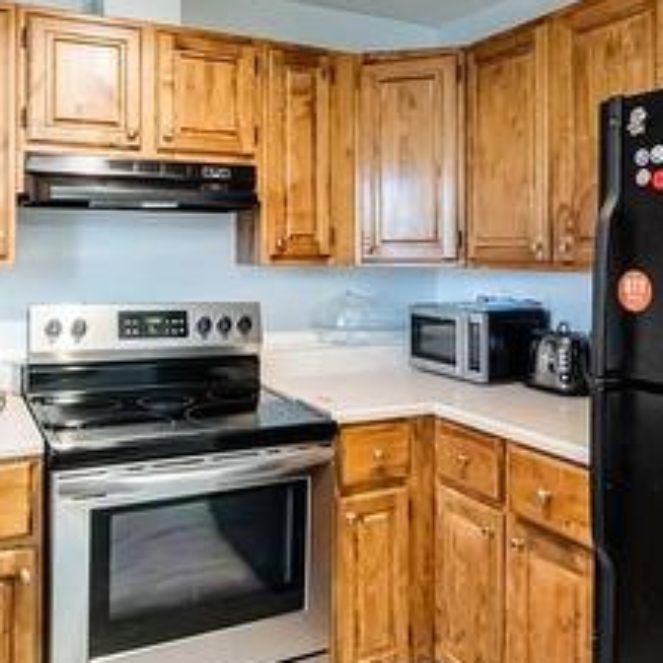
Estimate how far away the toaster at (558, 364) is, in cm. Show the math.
Endpoints: (562, 322), (562, 395)
True span ≈ 23.4 cm
Span in pixels = 395 - 322 = 73 px
Focal length ≈ 760 px
Depth = focal length * true span / span in pixels = 760 * 23.4 / 73 = 243.6 cm
